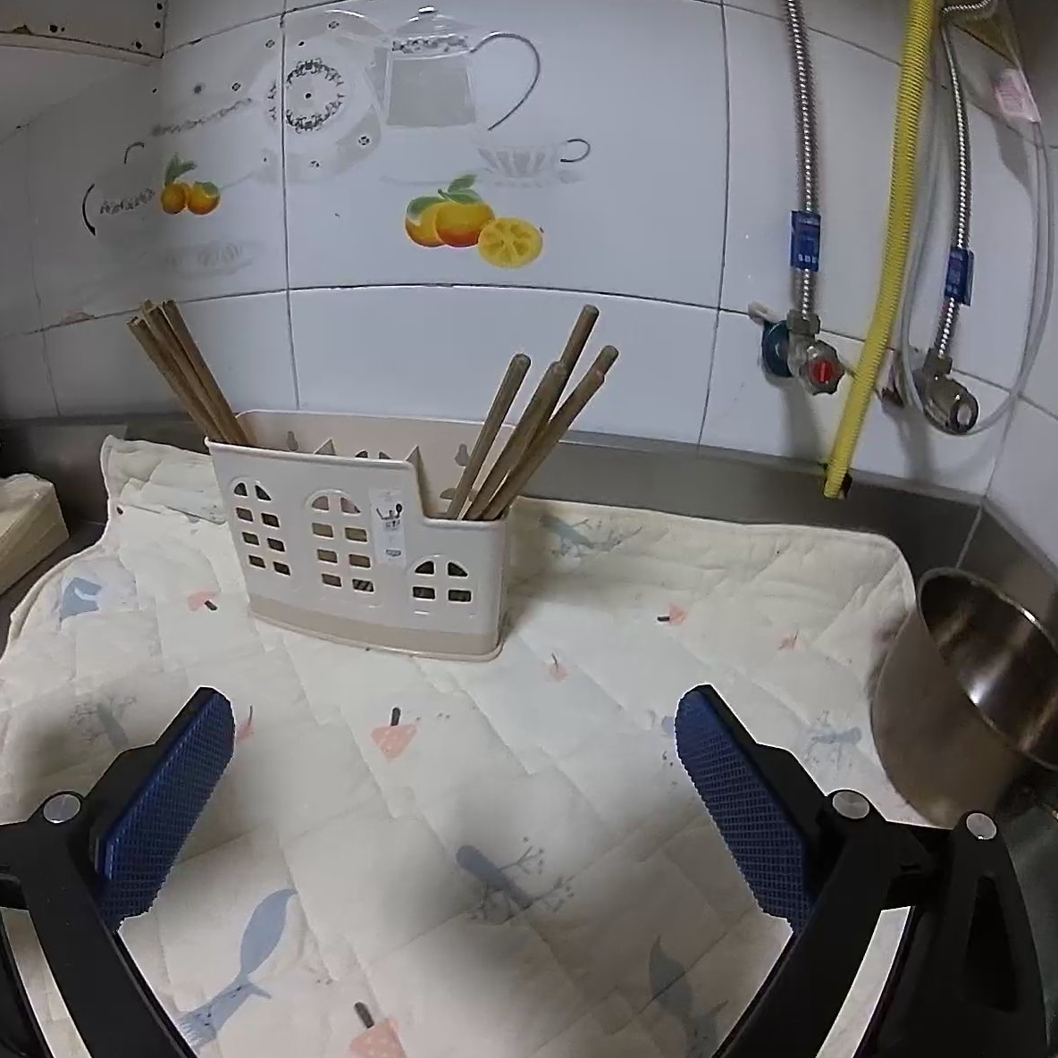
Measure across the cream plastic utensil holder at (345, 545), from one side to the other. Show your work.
Real span: about 15.3 cm
Edge pixels: (348, 641), (361, 415)
Span in the image = sqrt((361 - 348)^2 + (641 - 415)^2) = 226 px
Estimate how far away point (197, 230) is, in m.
0.377
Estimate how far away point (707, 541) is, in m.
0.394
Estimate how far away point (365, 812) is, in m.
0.260
